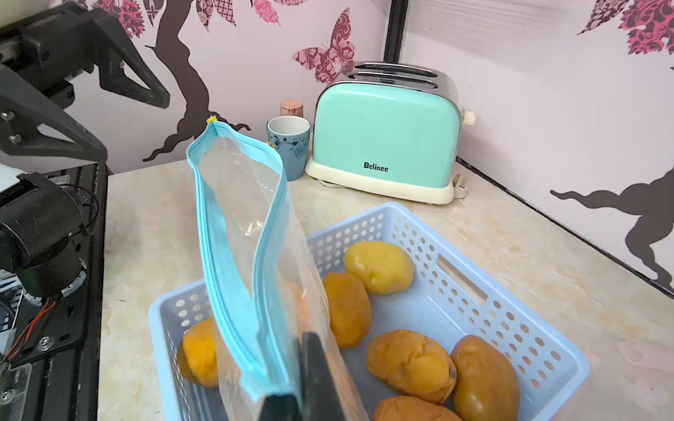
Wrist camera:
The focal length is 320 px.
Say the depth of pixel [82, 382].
approx. 34.0cm
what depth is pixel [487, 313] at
approx. 39.9cm
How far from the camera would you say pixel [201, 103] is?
approx. 68.7cm
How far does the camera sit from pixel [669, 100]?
approx. 48.7cm
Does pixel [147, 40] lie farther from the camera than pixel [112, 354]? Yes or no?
yes
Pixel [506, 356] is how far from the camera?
approx. 38.9cm
